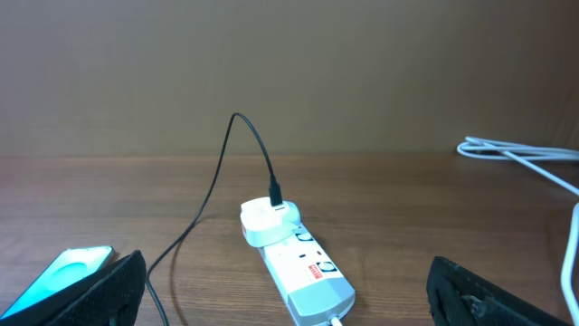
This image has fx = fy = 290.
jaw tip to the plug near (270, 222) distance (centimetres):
25
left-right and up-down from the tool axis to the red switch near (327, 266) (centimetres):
4 to the right, 16 down
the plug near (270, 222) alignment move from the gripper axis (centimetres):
2 to the left, 13 down
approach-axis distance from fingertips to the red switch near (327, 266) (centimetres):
17
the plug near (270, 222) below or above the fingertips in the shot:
above
